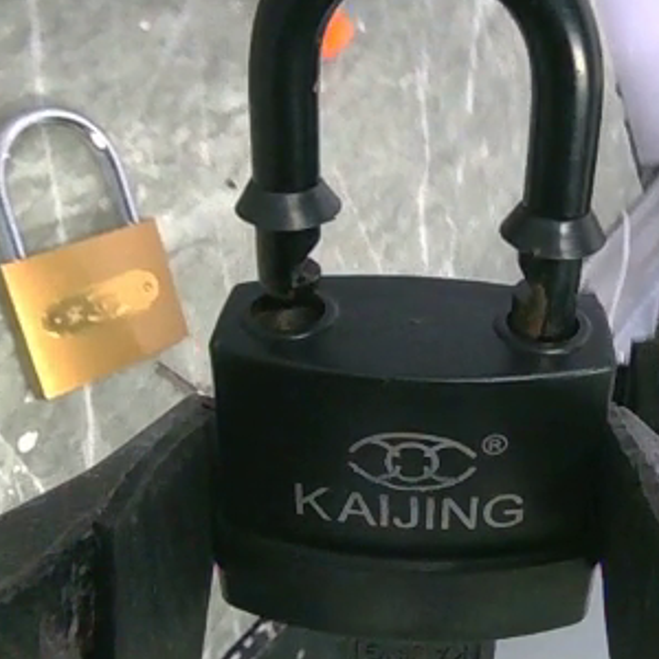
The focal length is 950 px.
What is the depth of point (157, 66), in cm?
39.0
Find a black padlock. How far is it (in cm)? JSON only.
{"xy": [409, 389], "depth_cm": 11.6}
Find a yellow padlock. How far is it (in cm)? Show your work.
Pixel: (93, 304)
Edge pixels: (29, 114), (117, 369)
Span in the image = sqrt((117 - 29)^2 + (369 - 114)^2) = 270 px
Real span: about 9.9 cm
Distance = focal length * real span / span in the image = 950 * 9.9 / 270 = 34.8 cm
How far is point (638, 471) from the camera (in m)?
0.111
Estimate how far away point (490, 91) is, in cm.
58.7
